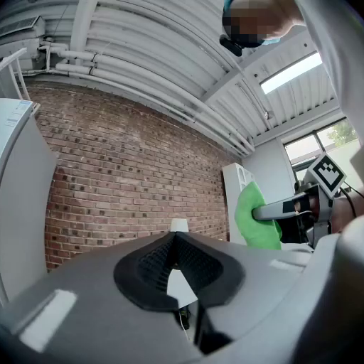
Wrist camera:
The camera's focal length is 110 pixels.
Depth-wise, pixel (84,121) or the cloth at (248,205): which comes first? -> the cloth at (248,205)
Tell me the distance from the viewpoint to pixel (141,149). [centimeters] -> 108.3 centimetres
how about pixel (144,171), is it farther than 50 centimetres from the camera -> yes
Tell me how far into the scene pixel (261,224) sits, measured from the camera. [centimeters] -> 16.7 centimetres
Is pixel (207,141) more remote from the camera than pixel (114,102)? -> yes
If I'm looking through this camera, how far away is pixel (221,95), in centimeters? -> 136.1 centimetres
what is distance between the cloth at (248,205) and pixel (84,121)
[centimeters] -> 138.2 centimetres
